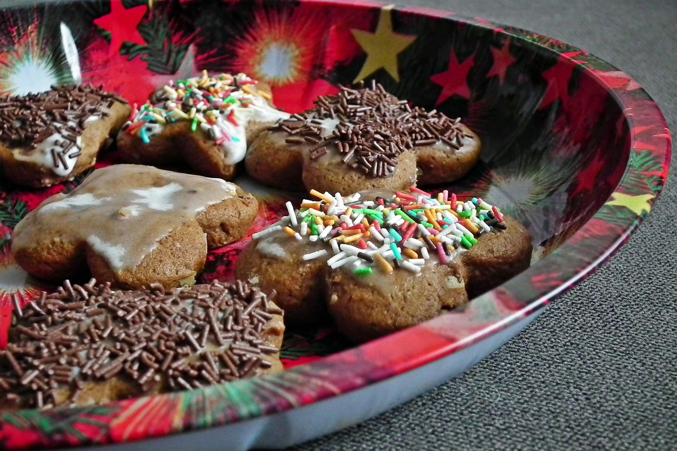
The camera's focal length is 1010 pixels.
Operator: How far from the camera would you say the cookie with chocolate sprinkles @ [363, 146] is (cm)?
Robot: 28.3 cm
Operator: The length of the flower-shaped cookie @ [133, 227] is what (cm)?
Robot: 6.4 cm
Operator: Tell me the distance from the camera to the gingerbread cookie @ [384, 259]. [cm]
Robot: 23.5 cm
